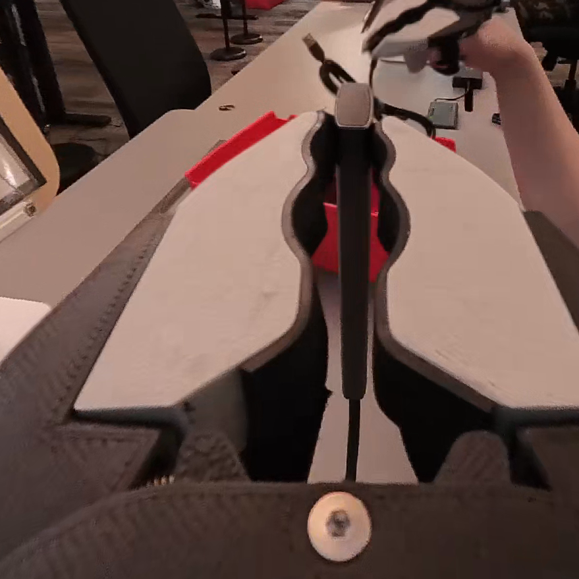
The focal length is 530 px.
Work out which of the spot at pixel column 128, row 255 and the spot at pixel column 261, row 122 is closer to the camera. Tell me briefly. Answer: The spot at pixel column 128, row 255, I think.
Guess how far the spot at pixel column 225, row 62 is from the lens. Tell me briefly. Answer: Approximately 3.425 metres.
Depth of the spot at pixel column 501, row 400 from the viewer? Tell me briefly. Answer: 0.067 metres, roughly.
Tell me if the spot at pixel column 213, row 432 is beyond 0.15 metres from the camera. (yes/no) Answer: no
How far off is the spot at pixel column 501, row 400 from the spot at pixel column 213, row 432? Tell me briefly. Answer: approx 0.035 metres
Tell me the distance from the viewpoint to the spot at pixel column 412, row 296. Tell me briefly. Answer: Somewhere near 0.079 metres.
